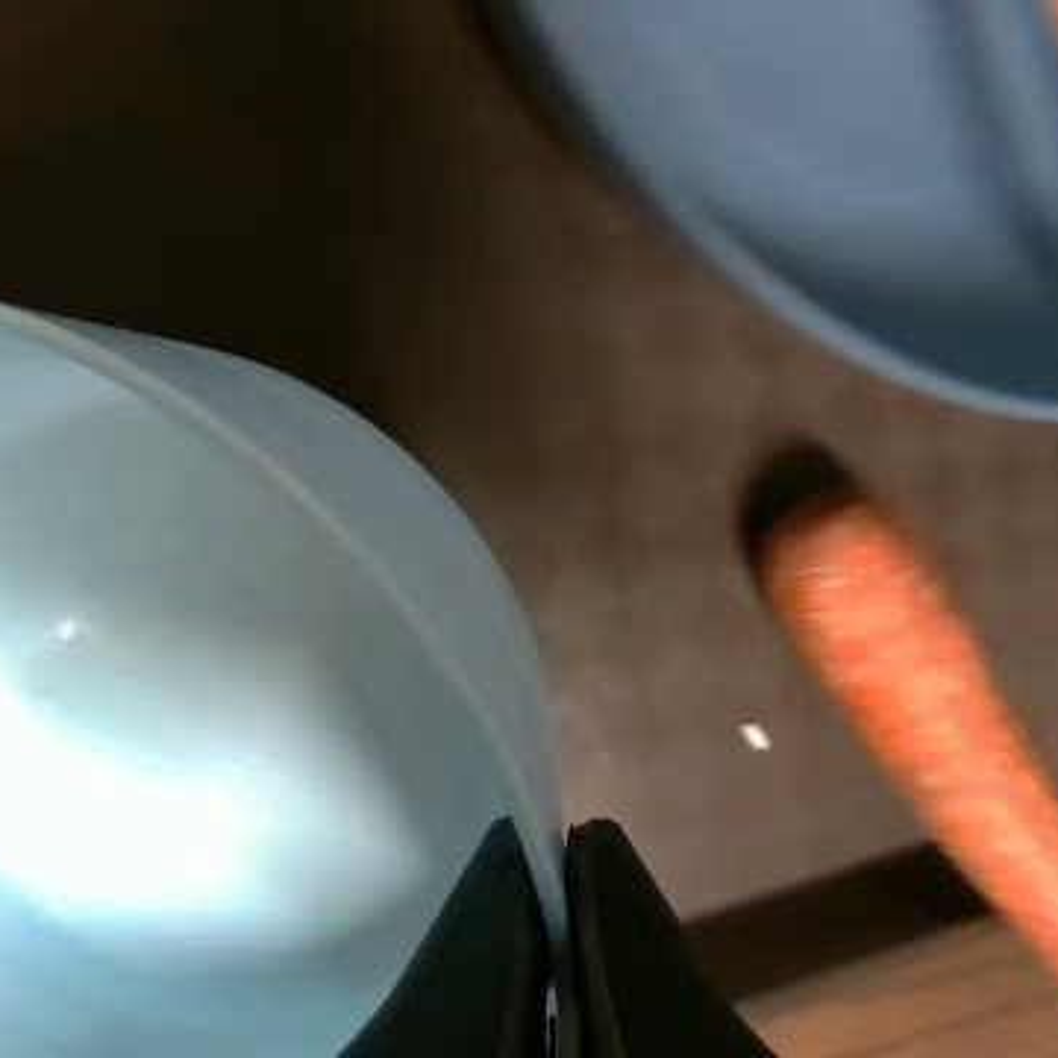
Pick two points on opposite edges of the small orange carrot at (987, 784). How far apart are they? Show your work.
Real span: about 2.2 cm
Opposite edges: (927, 825), (1033, 755)
Span in the image = sqrt((1033 - 927)^2 + (825 - 755)^2) = 127 px
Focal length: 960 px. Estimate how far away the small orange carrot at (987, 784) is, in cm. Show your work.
Depth = focal length * real span / span in the image = 960 * 2.2 / 127 = 16.6 cm
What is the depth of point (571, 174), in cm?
16.3
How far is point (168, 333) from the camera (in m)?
0.15
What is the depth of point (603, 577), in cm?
17.2
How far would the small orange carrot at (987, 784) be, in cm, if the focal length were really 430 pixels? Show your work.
Depth = focal length * real span / span in the image = 430 * 2.2 / 127 = 7.4 cm
